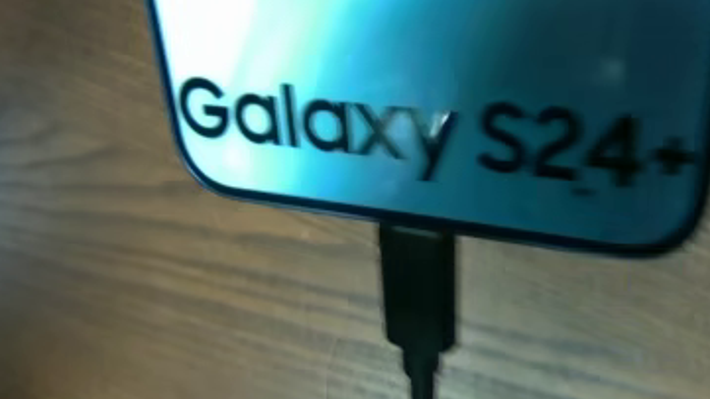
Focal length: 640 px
<question>Find the distance between point (8,236) and the camera. In millimetres, please. Digits only.</question>
<answer>340</answer>
<question>If I'm looking through this camera, how far away is point (89,264)? In millimetres, please. Digits only.</question>
<answer>322</answer>
<question>How far off is point (307,291) from point (575,158)? In millimetres, please. Digits only.</question>
<answer>212</answer>
<question>Would you say point (402,132) is behind point (307,291), depth-wise, from the camera's view? Answer yes or no.</question>
<answer>No.</answer>
<question>Camera distance of point (594,168)? In millimetres, please. Digits only.</question>
<answer>73</answer>
<question>Guess how far point (575,158) is from the lens. In millimetres, please. Digits only.</question>
<answer>74</answer>
<question>Find the distance between point (402,132) and point (8,236). In millimetres, please. Digits only.</question>
<answer>313</answer>
